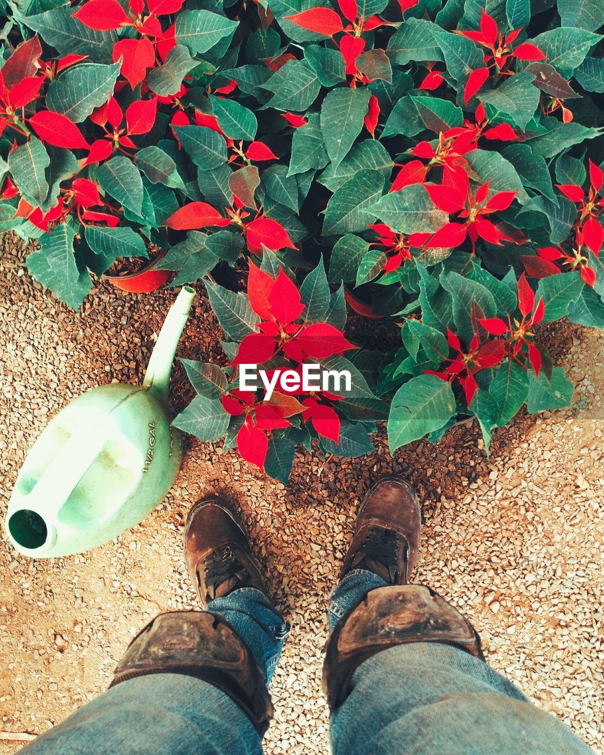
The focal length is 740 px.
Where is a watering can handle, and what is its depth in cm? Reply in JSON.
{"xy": [67, 469], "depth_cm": 113.7}
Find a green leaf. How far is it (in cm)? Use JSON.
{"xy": [72, 35], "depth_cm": 110.3}
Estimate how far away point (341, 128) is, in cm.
111.2
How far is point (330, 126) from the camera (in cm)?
111.4
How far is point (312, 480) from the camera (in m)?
1.626
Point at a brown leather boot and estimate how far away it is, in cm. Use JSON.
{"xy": [219, 551], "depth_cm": 158.7}
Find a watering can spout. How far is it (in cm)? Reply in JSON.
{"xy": [168, 345], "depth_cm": 140.1}
